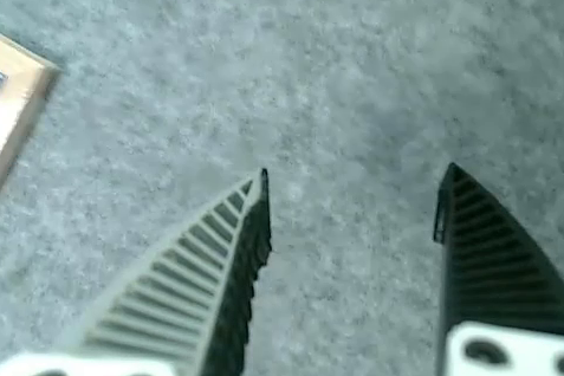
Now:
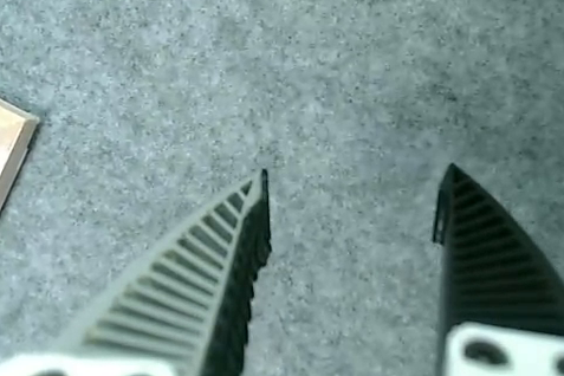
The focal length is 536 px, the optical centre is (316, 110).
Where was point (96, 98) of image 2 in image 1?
[118, 48]
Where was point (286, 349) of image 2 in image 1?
[308, 323]
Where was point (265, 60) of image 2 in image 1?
[304, 20]
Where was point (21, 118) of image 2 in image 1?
[37, 64]
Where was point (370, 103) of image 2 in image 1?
[416, 72]
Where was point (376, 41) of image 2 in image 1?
[427, 5]
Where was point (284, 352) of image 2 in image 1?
[306, 327]
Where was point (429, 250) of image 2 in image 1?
hidden
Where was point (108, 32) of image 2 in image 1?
out of view
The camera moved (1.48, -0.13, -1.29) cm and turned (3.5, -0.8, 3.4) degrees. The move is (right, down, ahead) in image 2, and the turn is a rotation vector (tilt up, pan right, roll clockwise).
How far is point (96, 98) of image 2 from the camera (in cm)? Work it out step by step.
In image 1: (118, 48)
Lens distortion: small
With the camera's turn undone = (118, 48) rotated by (-3.5, 0.8, -3.4) degrees = (125, 93)
Disparity in x = 125 - 96 = 29 px
Pixels from centre = 125 - 316 = -191 px
Depth = (focal length * move right - pixels from centre * move ahead) / disparity = (536 * 1.48 - (-191) * (-1.29)) / 29 = (793.28 - 246.39) / 29 = 546.89 / 29 = 18.9 cm
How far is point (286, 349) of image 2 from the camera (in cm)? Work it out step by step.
In image 1: (308, 323)
Lens distortion: small
With the camera's turn undone = (308, 323) rotated by (-3.5, 0.8, -3.4) degrees = (329, 362)
Disparity in x = 329 - 286 = 43 px
Pixels from centre = 329 - 316 = 13 px
Depth = (focal length * move right - pixels from centre * move ahead) / disparity = (536 * 1.48 - 13 * (-1.29)) / 43 = (793.28 - (-16.77)) / 43 = 810.05 / 43 = 18.8 cm
